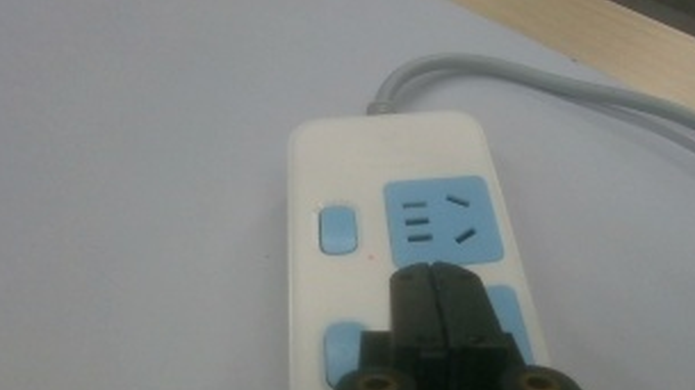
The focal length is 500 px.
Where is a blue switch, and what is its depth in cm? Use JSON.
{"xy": [338, 217], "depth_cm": 15.9}
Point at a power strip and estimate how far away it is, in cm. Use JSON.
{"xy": [395, 192], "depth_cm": 16.4}
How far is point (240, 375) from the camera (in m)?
0.162
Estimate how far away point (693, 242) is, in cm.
19.3
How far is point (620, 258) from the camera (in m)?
0.188
